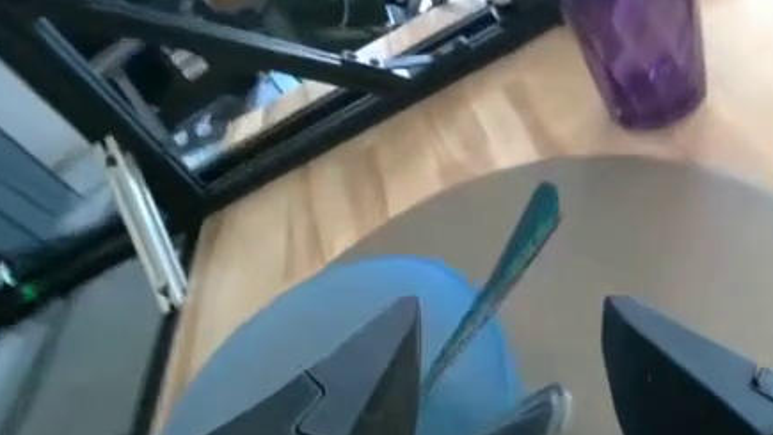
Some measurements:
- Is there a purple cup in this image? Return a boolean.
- True
